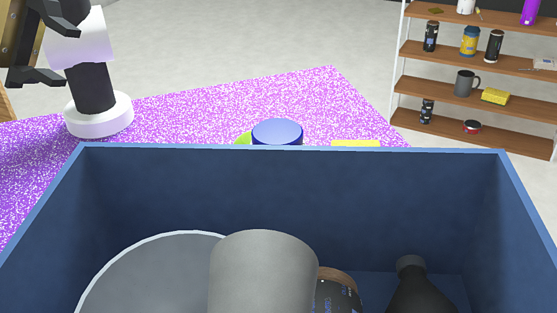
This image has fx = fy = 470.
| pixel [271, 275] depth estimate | 31.5 cm |
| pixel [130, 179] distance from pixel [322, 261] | 22.6 cm |
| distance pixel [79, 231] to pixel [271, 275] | 22.6 cm |
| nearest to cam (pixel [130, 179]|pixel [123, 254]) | pixel [123, 254] |
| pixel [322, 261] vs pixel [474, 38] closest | pixel [322, 261] |
